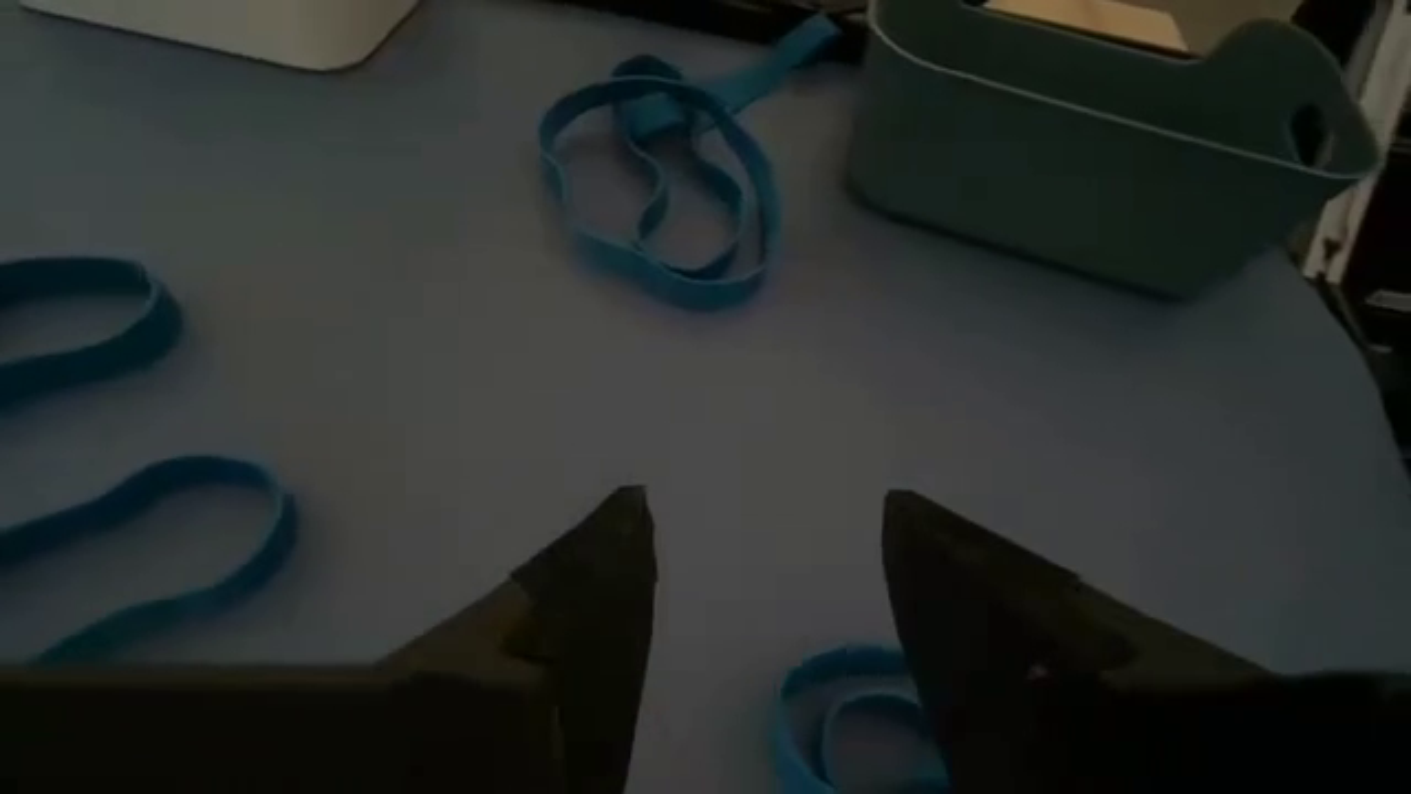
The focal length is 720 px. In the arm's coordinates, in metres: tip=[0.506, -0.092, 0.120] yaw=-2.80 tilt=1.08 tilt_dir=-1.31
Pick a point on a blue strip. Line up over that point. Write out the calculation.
Blue strip: pixel (664, 106)
Where the gripper would land: (689, 740)
Offset right in the image: about -0.023 m
Offset up in the image: about 0.258 m
Image right, in the arm's axes = (cos(yaw), sin(yaw)) = (cos(-2.80), sin(-2.80)) = (-0.942, -0.335)
Image up, in the arm's axes = (-sin(yaw), cos(yaw)) = (0.335, -0.942)
Move = offset right * image right + offset up * image up = -0.023 * (-0.942, -0.335) + 0.258 * (0.335, -0.942) = (0.108, -0.235) m
Target = tip + move = (0.506, -0.092) + (0.108, -0.235) = (0.614, -0.327) m
Distance to move = sqrt(0.108^2 + (-0.235)^2) = 0.259 m
Lined up to begin with (within 0.02 m)? 0.259 >= 0.02, so no
